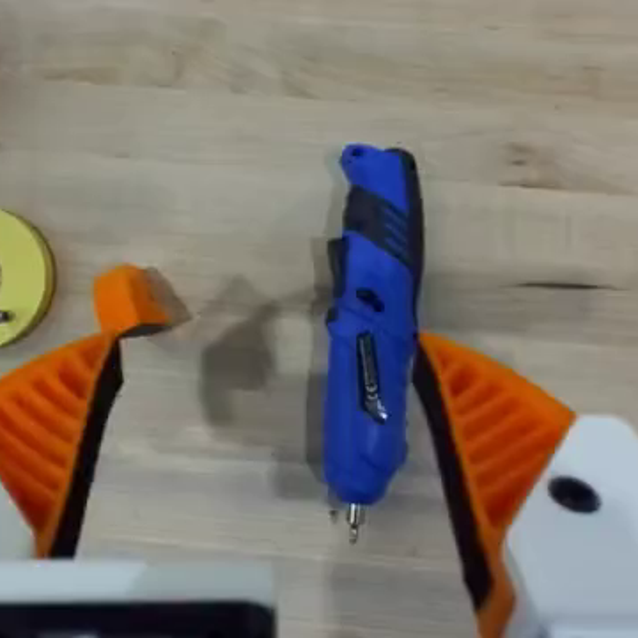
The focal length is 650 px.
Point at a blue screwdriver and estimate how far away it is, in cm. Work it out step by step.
Pixel: (378, 247)
Edges: (369, 504), (378, 150)
Size in pixels = sqrt((378 - 369)^2 + (504 - 150)^2) = 354 px
True size ≈ 20.1 cm
Distance = focal length * true size / size in pixels = 650 * 20.1 / 354 = 36.9 cm
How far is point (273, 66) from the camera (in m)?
0.41
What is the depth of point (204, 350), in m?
0.41
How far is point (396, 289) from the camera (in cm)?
36.3
